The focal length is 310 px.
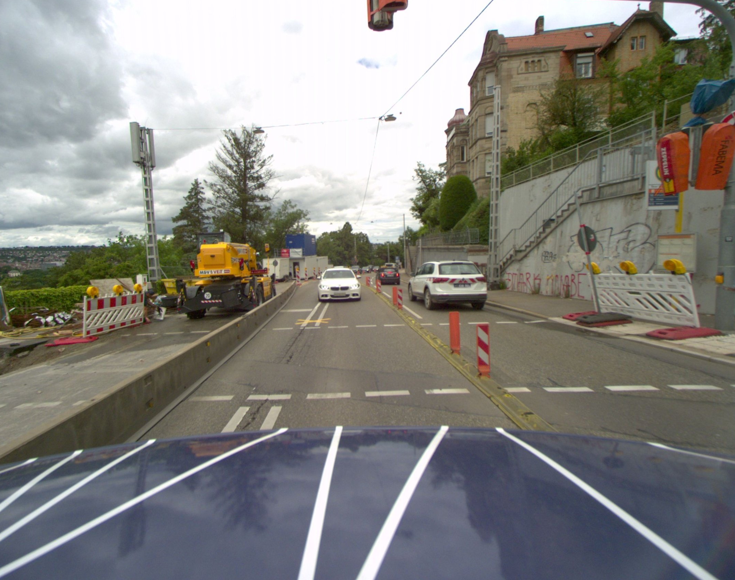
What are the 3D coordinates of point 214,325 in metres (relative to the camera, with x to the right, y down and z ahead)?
(-4.75, 1.08, 9.30)

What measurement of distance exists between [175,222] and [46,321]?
27388 mm

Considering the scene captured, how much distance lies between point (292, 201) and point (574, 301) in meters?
37.5

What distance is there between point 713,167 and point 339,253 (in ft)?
238

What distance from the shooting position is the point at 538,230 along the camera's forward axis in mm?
15328

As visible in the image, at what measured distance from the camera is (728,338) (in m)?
6.07

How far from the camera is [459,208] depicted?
77.4ft

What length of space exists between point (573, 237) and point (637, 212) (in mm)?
2292

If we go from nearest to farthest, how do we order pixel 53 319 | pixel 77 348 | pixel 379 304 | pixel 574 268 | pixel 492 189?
pixel 77 348 → pixel 53 319 → pixel 574 268 → pixel 379 304 → pixel 492 189

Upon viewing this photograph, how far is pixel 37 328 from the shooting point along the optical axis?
776 centimetres

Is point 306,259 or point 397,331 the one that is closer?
point 397,331

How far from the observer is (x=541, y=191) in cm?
1517

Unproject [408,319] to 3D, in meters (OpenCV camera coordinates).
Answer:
(1.19, 0.88, 9.75)

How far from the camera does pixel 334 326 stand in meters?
8.87

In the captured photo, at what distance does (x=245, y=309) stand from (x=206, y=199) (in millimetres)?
30424

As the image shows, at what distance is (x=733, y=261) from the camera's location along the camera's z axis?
5.87 metres

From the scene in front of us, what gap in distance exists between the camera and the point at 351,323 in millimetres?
9132

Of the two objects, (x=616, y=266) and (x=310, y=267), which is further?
(x=310, y=267)

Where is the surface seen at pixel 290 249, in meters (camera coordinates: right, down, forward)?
(-9.53, -4.94, 37.11)

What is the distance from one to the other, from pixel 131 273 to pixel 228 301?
978cm

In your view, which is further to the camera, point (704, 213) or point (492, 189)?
point (492, 189)

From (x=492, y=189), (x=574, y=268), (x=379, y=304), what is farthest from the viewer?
(x=492, y=189)

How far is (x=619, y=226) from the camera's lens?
947 centimetres
